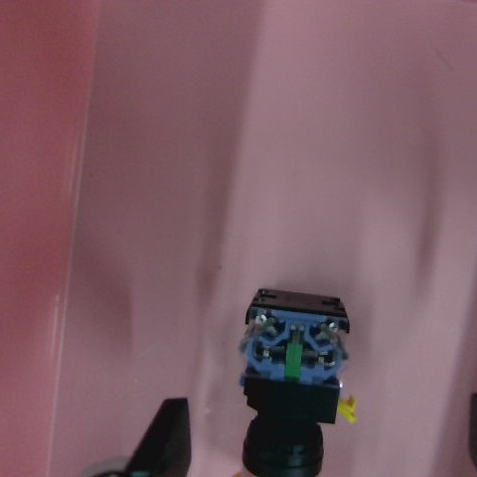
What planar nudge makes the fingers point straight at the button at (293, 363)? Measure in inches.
0.4 inches to the left; 0.7 inches up
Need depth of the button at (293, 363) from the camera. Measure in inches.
6.0 inches
